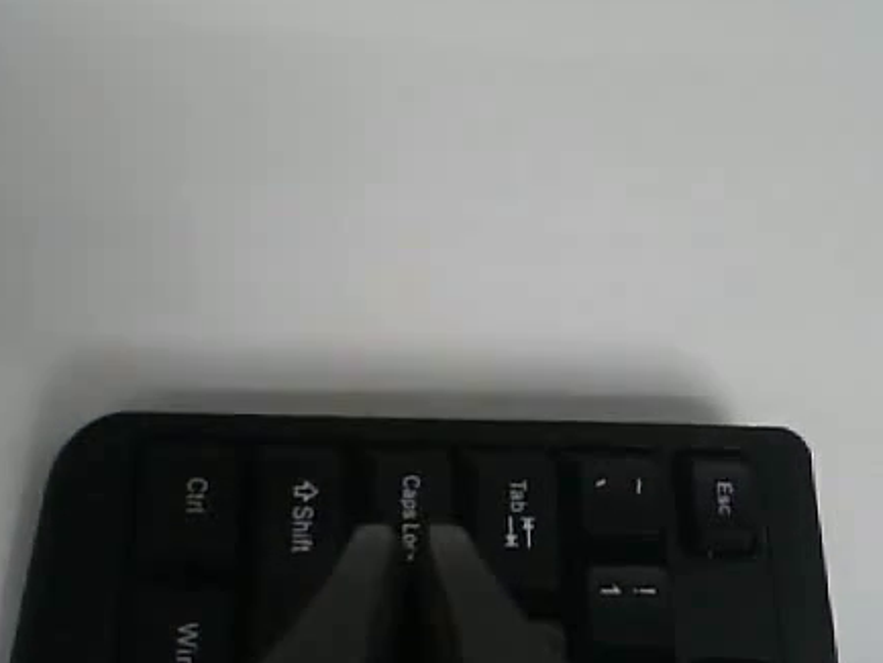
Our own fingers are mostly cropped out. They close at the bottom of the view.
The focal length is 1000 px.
Q1. Left or right: where is the keyboard near 657,553 relative to the jaws? Tell me briefly.
A1. Right, that's it.

Q2. The keyboard near 657,553 — depth? Tell me briefly.
A2. 17.8 cm, roughly.

